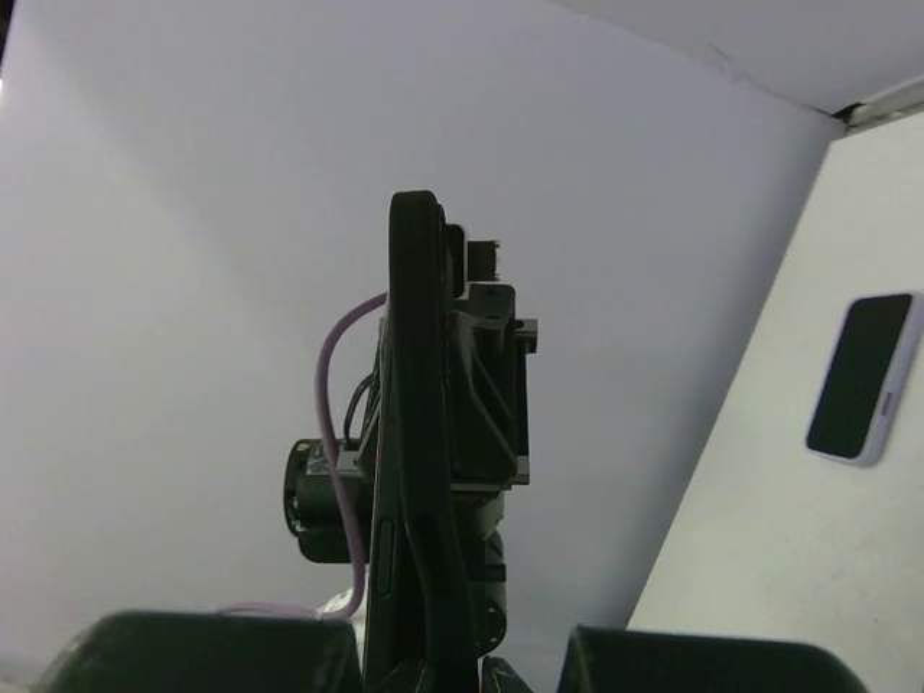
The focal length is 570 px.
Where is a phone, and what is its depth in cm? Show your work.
Pixel: (881, 332)
Edge pixels: (838, 460), (893, 295)
Size in pixels = sqrt((893 - 838)^2 + (460 - 295)^2) = 174 px
Actual size ≈ 13.1 cm
Distance = focal length * actual size / size in pixels = 570 * 13.1 / 174 = 42.9 cm
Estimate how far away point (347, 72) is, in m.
0.55
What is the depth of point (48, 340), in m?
0.58
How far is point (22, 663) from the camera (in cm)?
61.5
